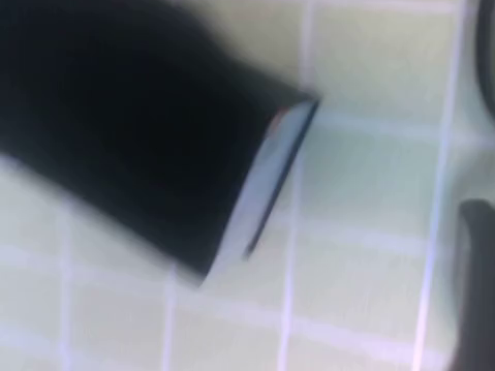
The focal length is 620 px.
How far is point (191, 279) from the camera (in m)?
0.25
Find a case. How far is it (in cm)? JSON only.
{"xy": [123, 114], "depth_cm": 19.8}
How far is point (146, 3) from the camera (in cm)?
22.4
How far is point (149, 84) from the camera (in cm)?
19.5
